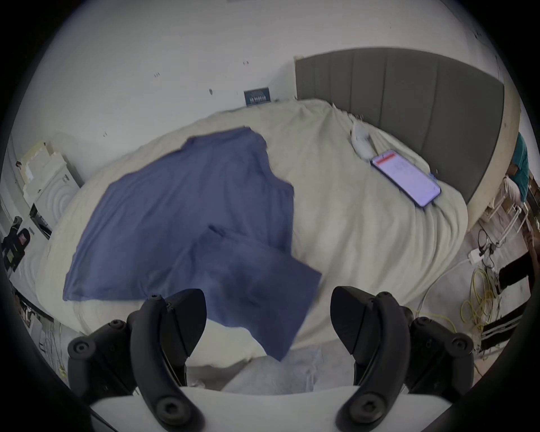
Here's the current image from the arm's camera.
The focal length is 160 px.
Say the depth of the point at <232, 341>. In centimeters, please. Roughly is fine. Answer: 14 cm
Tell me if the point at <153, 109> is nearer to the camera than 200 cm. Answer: yes
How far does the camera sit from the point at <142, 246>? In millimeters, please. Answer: 233 mm
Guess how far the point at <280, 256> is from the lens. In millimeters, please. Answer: 182 mm
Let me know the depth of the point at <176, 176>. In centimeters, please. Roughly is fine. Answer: 37 cm
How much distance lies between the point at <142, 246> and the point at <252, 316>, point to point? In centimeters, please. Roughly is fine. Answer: 24 cm
